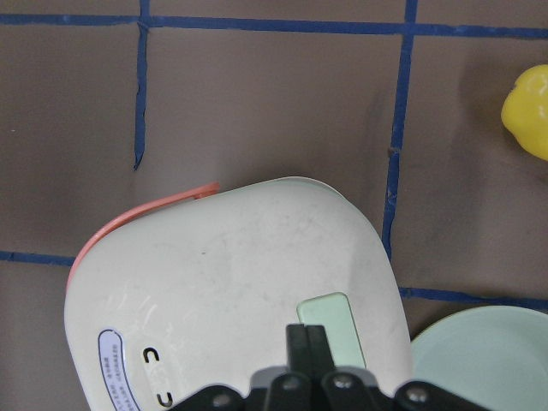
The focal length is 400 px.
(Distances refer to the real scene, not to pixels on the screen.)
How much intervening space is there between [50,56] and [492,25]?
1.350 feet

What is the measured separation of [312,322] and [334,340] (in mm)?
14

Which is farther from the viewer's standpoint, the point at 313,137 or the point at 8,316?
the point at 8,316

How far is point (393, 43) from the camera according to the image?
0.351 metres

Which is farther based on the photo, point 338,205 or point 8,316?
point 8,316

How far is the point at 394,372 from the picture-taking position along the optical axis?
0.201 metres

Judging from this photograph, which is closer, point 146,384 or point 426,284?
point 146,384

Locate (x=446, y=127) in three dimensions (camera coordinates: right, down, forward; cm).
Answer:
(15.0, -6.8, 35.5)

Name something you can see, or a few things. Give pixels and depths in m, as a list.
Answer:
- button (333, 330): 0.195 m

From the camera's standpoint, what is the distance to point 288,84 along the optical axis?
14.36 inches

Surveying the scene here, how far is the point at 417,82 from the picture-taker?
1.157ft

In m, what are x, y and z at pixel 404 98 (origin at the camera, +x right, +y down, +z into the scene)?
(0.113, -0.094, 0.356)

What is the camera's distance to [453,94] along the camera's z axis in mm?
351

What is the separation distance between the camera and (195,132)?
14.93 inches

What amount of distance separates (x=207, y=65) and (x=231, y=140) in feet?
0.240

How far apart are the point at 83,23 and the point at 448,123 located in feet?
1.164

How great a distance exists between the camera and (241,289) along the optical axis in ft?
0.644

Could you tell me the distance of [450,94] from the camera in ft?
1.152
